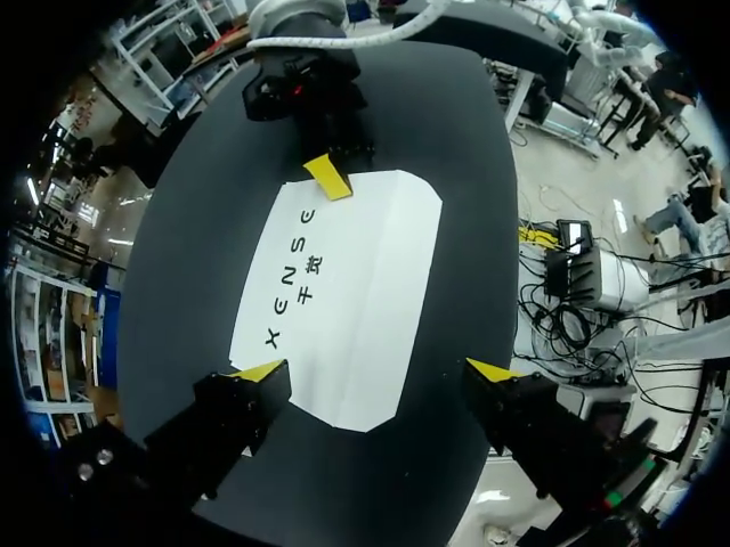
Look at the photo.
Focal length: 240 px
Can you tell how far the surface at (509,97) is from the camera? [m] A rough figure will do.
1.05 m

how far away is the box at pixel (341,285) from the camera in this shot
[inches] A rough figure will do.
7 in

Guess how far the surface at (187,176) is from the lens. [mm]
330 mm

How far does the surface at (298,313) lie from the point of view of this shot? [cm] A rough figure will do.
18 cm

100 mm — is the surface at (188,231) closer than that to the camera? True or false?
false

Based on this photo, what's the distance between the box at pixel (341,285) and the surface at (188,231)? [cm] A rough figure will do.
32 cm

